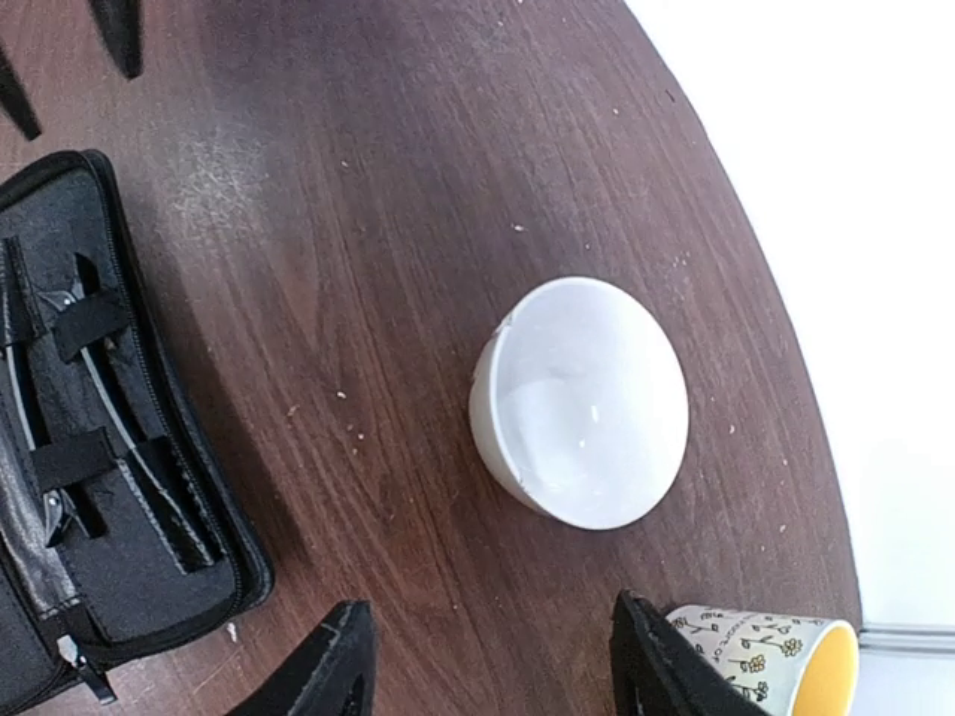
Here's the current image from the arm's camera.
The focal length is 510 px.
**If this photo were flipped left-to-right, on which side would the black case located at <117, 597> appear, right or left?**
right

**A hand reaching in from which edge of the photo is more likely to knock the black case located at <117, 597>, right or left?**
left

